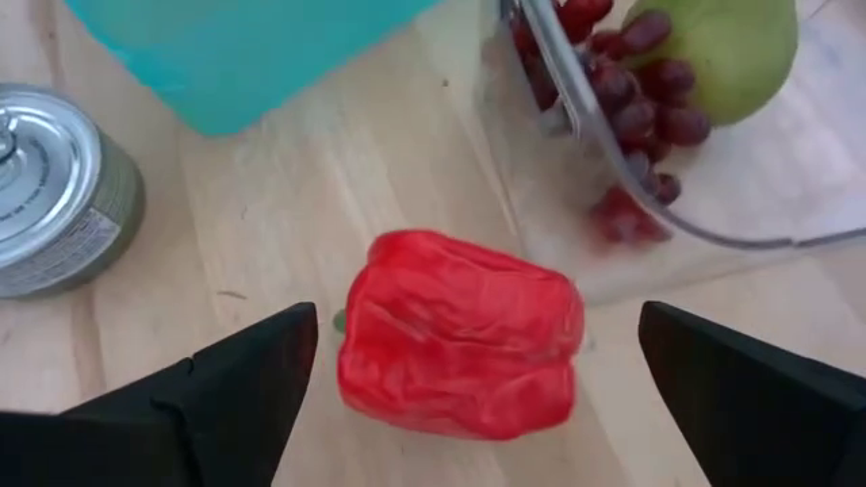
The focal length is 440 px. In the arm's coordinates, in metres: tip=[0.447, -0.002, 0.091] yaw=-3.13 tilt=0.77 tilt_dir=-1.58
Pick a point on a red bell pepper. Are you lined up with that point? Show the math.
Red bell pepper: at (460, 355)
Going straight down, the gripper lands at: (471, 333)
Error right in the picture ≈ -0.003 m
Error up in the picture ≈ -0.006 m
Picture right, in the arm's axes = (cos(yaw), sin(yaw)) = (cos(-3.13), sin(-3.13)) = (-1.000, -0.012)
Picture up, in the arm's axes = (-sin(yaw), cos(yaw)) = (0.012, -1.000)
Move = error right · picture right + error up · picture up = -0.003 · (-1.000, -0.012) + (-0.006) · (0.012, -1.000) = (0.003, 0.006) m
New position = tip + move = (0.447, -0.002) + (0.003, 0.006) = (0.450, 0.004) m
Distance to move = √(0.003² + 0.006²) = 0.007 m
Lined up (within 0.02 m)? 0.007 < 0.02, so yes
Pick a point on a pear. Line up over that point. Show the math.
Pear: at (738, 49)
Going straight down, the gripper lands at: (471, 333)
Error right in the picture ≈ 0.113 m
Error up in the picture ≈ 0.119 m
Picture right, in the arm's axes = (cos(yaw), sin(yaw)) = (cos(-3.13), sin(-3.13)) = (-1.000, -0.012)
Picture up, in the arm's axes = (-sin(yaw), cos(yaw)) = (0.012, -1.000)
Move = error right · picture right + error up · picture up = 0.113 · (-1.000, -0.012) + 0.119 · (0.012, -1.000) = (-0.112, -0.120) m
New position = tip + move = (0.447, -0.002) + (-0.112, -0.120) = (0.335, -0.122) m
Distance to move = √((-0.112)² + (-0.120)²) = 0.164 m
Already lined up (within 0.02 m)? 0.164 ≥ 0.02, so no
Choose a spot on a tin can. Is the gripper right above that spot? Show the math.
Tin can: at (56, 190)
Going straight down, the gripper lands at: (471, 333)
Error right in the picture ≈ -0.156 m
Error up in the picture ≈ 0.059 m
Picture right, in the arm's axes = (cos(yaw), sin(yaw)) = (cos(-3.13), sin(-3.13)) = (-1.000, -0.012)
Picture up, in the arm's axes = (-sin(yaw), cos(yaw)) = (0.012, -1.000)
Move = error right · picture right + error up · picture up = -0.156 · (-1.000, -0.012) + 0.059 · (0.012, -1.000) = (0.157, -0.057) m
New position = tip + move = (0.447, -0.002) + (0.157, -0.057) = (0.604, -0.059) m
Distance to move = √(0.157² + (-0.057)²) = 0.167 m
Lined up (within 0.02 m)? 0.167 ≥ 0.02, so no
